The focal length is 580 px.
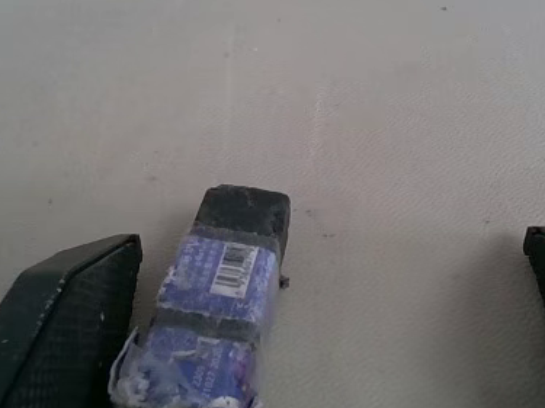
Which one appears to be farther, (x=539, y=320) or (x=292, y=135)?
(x=292, y=135)

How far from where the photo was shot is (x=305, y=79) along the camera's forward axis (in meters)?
0.139

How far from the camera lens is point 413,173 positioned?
0.117m

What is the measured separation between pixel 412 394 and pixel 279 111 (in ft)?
0.237

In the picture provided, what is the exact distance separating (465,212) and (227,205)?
47 mm

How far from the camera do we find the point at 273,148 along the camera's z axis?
125 mm

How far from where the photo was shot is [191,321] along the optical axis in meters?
0.082

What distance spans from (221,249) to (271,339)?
1.8 centimetres

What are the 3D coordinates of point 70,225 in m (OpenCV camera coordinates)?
(-0.041, 0.005, 0.117)

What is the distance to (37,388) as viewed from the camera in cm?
6.1

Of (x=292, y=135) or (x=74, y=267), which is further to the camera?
(x=292, y=135)

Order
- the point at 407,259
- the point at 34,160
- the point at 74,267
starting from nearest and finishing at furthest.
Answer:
the point at 74,267, the point at 407,259, the point at 34,160

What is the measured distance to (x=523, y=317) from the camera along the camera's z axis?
93 mm

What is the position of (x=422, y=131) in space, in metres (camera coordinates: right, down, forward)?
(0.033, -0.016, 0.124)

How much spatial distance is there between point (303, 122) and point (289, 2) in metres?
0.050

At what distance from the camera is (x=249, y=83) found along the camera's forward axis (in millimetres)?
140

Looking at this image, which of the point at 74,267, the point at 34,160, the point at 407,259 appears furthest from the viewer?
the point at 34,160

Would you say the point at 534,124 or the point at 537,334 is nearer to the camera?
the point at 537,334

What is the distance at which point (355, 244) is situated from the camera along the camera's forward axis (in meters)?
0.107

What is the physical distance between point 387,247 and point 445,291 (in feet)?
0.044

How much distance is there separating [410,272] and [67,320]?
60 mm

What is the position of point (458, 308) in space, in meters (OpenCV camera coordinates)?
(0.032, 0.018, 0.096)

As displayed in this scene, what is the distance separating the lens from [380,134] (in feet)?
0.410
